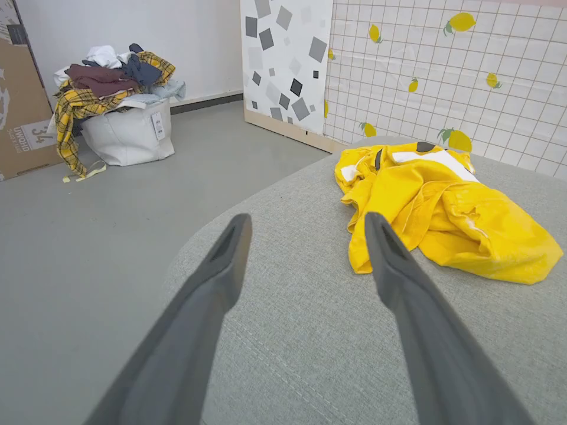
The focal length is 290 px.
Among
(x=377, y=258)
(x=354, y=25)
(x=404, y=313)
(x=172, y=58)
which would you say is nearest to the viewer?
(x=404, y=313)

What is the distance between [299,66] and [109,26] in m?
0.974

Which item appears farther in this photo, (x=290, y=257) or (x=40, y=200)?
(x=40, y=200)

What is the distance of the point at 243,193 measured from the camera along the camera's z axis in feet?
3.618

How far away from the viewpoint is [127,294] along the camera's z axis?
2.476 ft

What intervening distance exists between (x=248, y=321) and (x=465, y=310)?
0.181 metres

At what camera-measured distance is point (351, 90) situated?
3.710ft

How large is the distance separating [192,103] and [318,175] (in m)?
1.689

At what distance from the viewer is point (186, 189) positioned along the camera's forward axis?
1142 mm

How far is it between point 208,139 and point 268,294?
4.614 feet

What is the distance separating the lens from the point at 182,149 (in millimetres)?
1443

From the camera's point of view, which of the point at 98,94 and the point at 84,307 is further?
the point at 98,94

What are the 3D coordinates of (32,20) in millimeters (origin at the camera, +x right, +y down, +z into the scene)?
(-1078, -823, 1189)

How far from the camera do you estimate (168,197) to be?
3.600 ft

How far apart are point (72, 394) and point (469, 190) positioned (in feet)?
2.516

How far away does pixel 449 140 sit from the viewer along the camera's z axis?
3.152 ft

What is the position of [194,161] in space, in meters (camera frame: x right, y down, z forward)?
(-0.406, -0.236, 1.333)

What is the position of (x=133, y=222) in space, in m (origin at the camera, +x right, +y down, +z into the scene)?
(-0.502, 0.032, 0.988)

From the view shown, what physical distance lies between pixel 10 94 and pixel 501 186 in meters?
1.558

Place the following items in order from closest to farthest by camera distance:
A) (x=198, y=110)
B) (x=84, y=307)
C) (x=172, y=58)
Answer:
1. (x=84, y=307)
2. (x=172, y=58)
3. (x=198, y=110)

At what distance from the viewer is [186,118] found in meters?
1.815

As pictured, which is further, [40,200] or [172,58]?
[172,58]

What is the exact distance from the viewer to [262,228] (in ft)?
1.118
